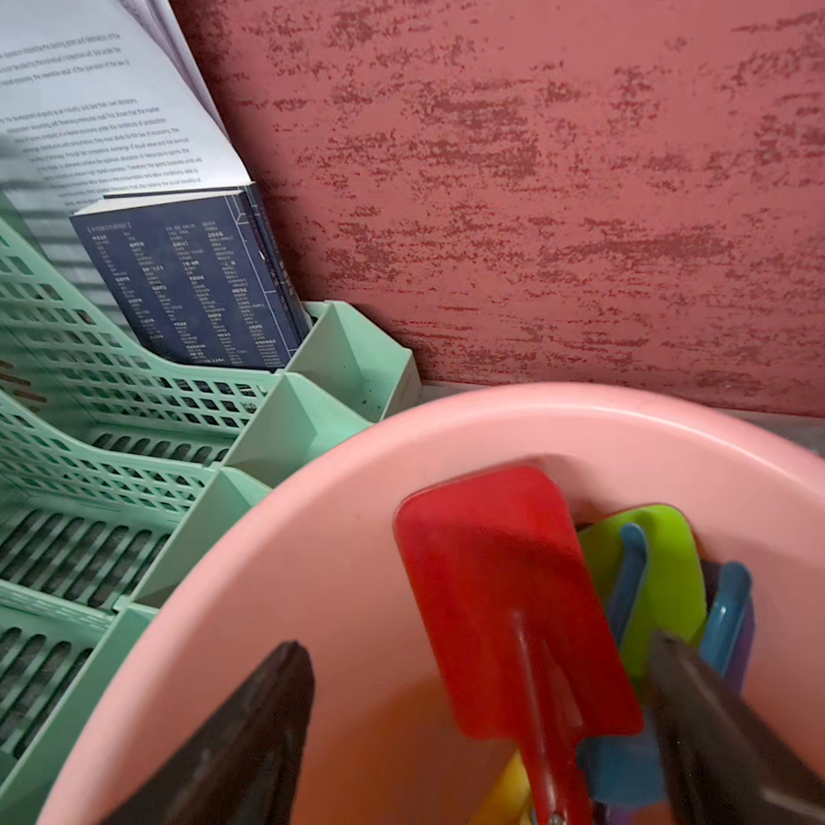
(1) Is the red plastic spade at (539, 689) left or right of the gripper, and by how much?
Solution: right by 2.1 cm
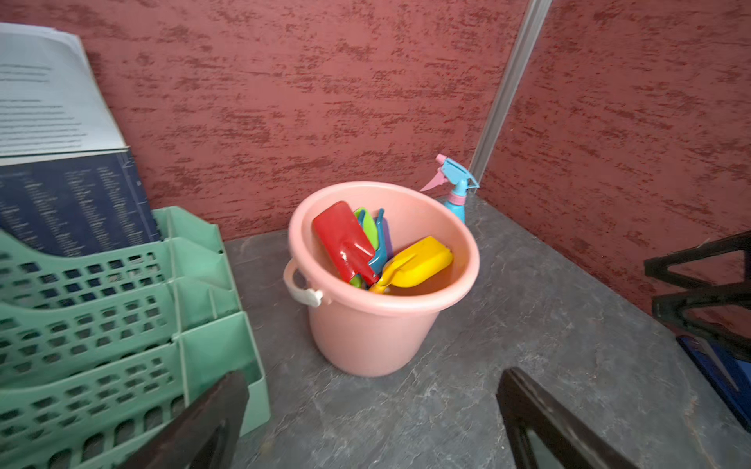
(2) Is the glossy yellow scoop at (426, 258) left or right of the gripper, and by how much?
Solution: right by 7.0 cm
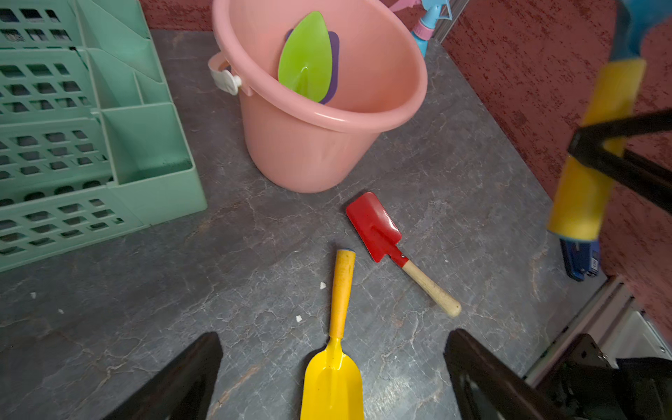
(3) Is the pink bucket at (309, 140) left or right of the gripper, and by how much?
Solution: left by 2.4 cm
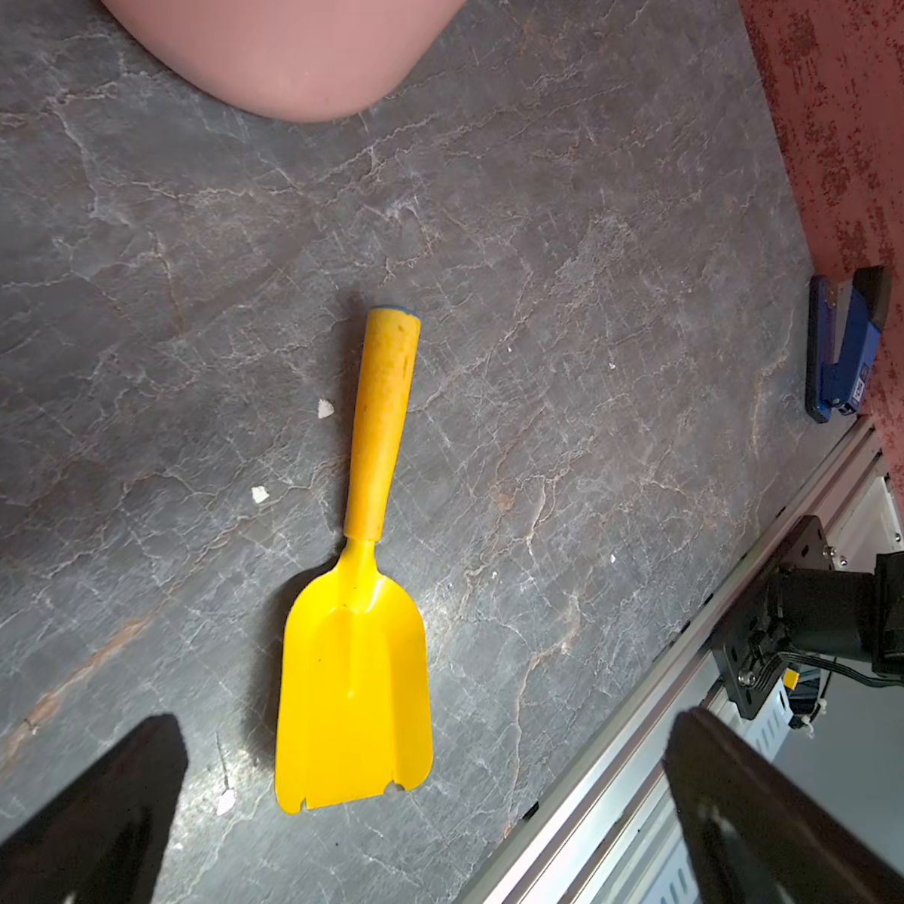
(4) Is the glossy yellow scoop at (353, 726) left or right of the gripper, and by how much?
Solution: left by 3.1 cm
